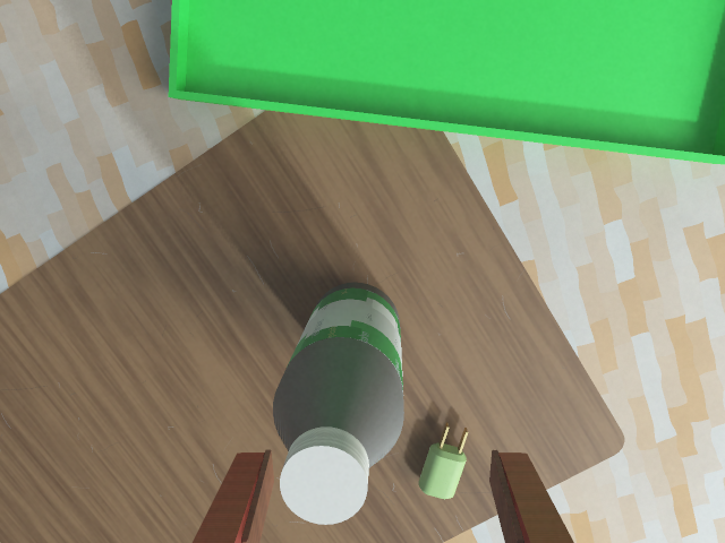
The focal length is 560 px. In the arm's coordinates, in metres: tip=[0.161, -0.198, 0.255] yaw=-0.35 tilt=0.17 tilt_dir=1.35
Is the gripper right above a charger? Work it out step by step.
Charger: at (443, 467)
Going straight down, the gripper lands at: (387, 270)
Offset right in the image ≈ 0.035 m
Offset up in the image ≈ -0.127 m
Image right, in the arm's axes = (cos(yaw), sin(yaw)) = (cos(-0.35), sin(-0.35)) = (0.939, -0.343)
Image up, in the arm's axes = (-sin(yaw), cos(yaw)) = (0.343, 0.939)
Move = offset right × image right + offset up × image up = 0.035 × (0.939, -0.343) + (-0.127) × (0.343, 0.939) = (-0.011, -0.131) m
Target = tip + move = (0.161, -0.198) + (-0.011, -0.131) = (0.150, -0.329) m
Length of the move = √((-0.011)² + (-0.131)²) = 0.131 m
Lined up (within 0.02 m)? 0.131 ≥ 0.02, so no
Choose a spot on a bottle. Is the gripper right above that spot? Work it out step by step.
Bottle: at (340, 402)
Going straight down, the gripper lands at: (387, 270)
Offset right in the image ≈ -0.017 m
Offset up in the image ≈ -0.019 m
Image right, in the arm's axes = (cos(yaw), sin(yaw)) = (cos(-0.35), sin(-0.35)) = (0.939, -0.343)
Image up, in the arm's axes = (-sin(yaw), cos(yaw)) = (0.343, 0.939)
Move = offset right × image right + offset up × image up = -0.017 × (0.939, -0.343) + (-0.019) × (0.343, 0.939) = (-0.022, -0.012) m
Target = tip + move = (0.161, -0.198) + (-0.022, -0.012) = (0.139, -0.210) m
Length of the move = √((-0.022)² + (-0.012)²) = 0.025 m
Lined up (within 0.02 m)? 0.025 ≥ 0.02, so no
